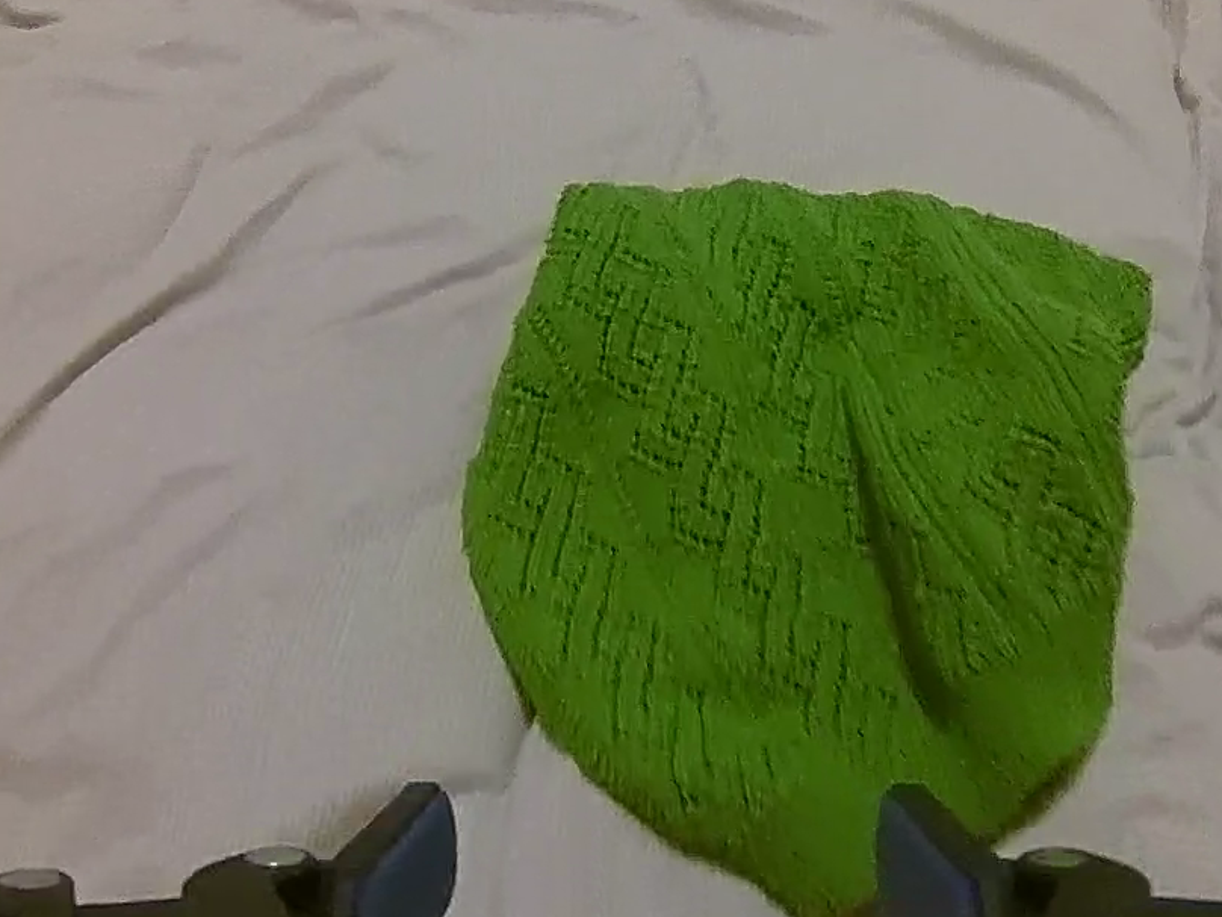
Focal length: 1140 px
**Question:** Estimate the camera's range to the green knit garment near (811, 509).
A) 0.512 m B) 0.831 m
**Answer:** A) 0.512 m

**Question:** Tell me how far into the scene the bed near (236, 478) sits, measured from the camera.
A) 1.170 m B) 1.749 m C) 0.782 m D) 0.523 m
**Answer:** D) 0.523 m

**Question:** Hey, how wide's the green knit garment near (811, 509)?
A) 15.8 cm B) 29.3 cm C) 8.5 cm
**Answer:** B) 29.3 cm

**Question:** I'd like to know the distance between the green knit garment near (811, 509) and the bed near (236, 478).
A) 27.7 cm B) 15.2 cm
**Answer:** A) 27.7 cm

